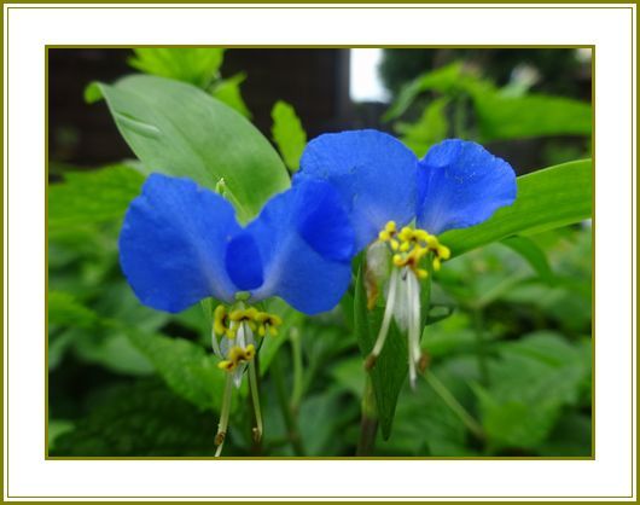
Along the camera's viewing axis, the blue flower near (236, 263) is 97 millimeters out.
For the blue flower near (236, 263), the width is 22 millimeters.
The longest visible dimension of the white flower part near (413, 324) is 11 millimeters.
